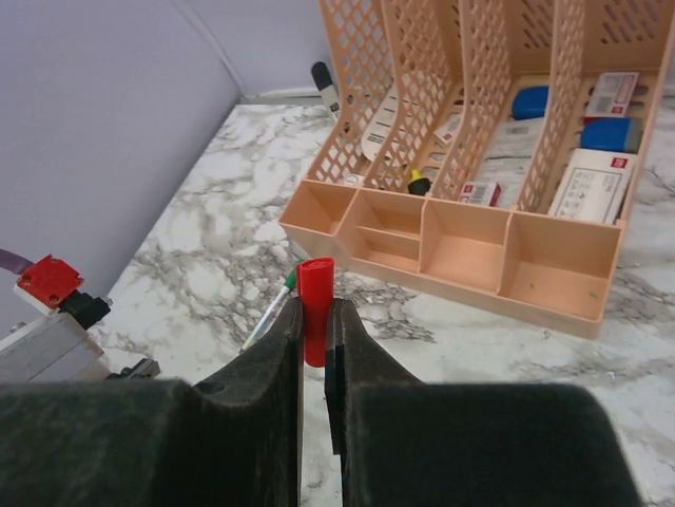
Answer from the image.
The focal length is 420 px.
Q: Which is nearer in depth, the spot at column 216, row 218 or the spot at column 634, row 244?
A: The spot at column 634, row 244
Q: What is the distance between the camera and the spot at column 128, row 87?
A: Approximately 68.0 centimeters
Q: Quick one: depth of the spot at column 412, row 209?
A: Approximately 42.8 centimeters
Q: Relative to the camera, is the spot at column 53, row 244 farther off than the spot at column 53, row 357?
A: Yes
Q: i need the depth for the spot at column 524, row 348
A: Approximately 38.1 centimeters
Q: Taking depth into account, what's the distance between the spot at column 524, row 348 and the spot at column 53, row 357?
A: Approximately 36.2 centimeters
